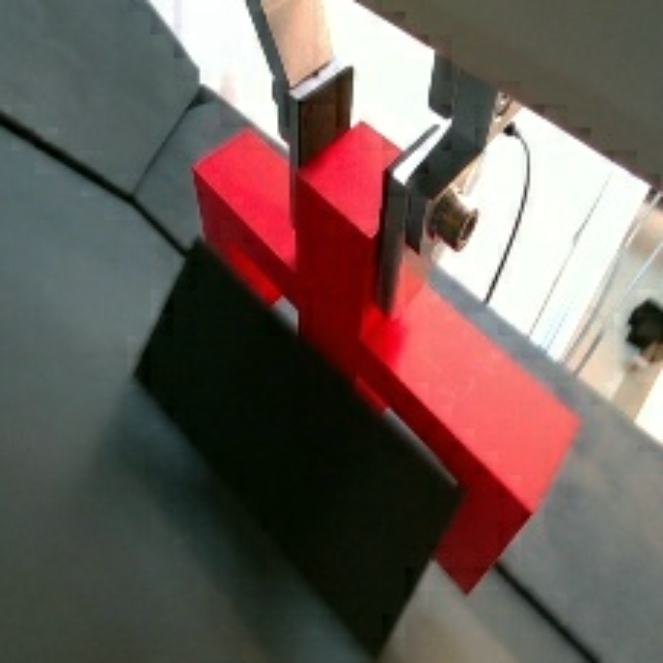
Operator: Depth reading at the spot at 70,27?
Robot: around 423 mm
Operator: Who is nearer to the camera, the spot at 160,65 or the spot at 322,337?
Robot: the spot at 322,337
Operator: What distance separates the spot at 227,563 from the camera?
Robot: around 126 mm
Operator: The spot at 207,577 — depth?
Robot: around 115 mm
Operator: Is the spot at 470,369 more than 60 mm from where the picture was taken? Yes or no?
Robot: yes
